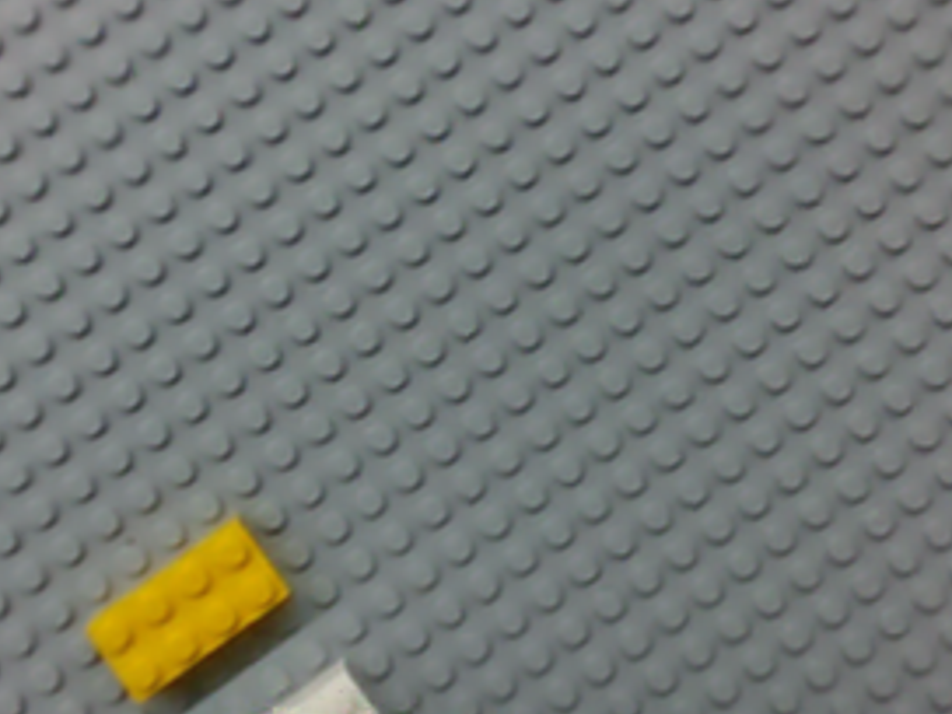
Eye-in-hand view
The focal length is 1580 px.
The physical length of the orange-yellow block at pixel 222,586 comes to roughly 1.3 in.
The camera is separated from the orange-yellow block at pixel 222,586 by 10.6 in.
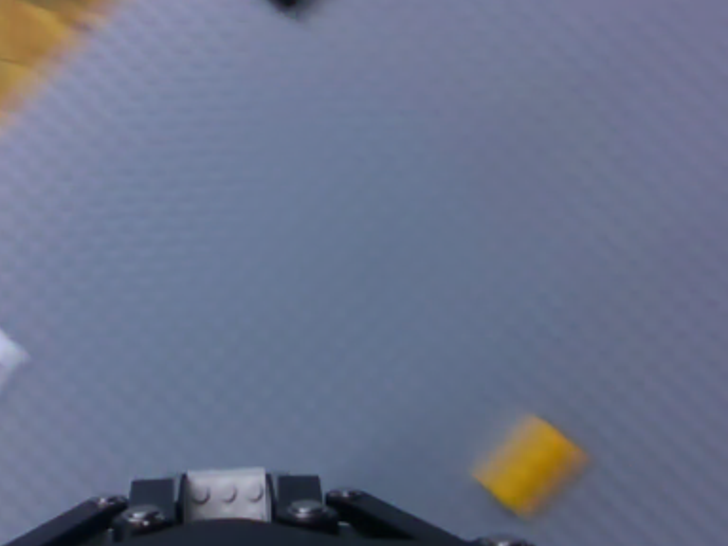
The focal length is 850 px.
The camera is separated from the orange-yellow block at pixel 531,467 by 12.2 in.
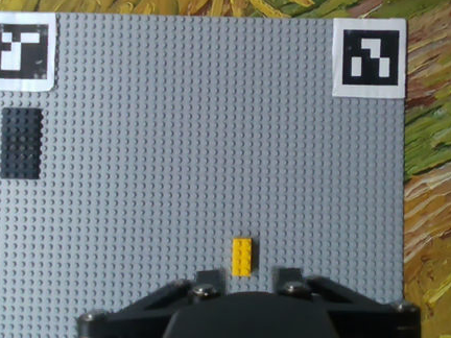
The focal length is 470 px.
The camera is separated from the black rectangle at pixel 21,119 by 16.5 in.
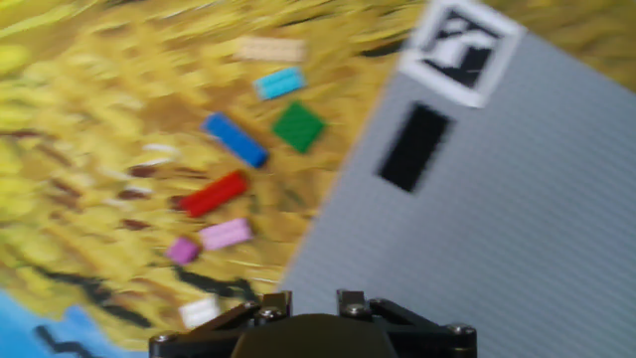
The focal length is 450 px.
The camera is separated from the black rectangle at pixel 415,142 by 13.3 in.
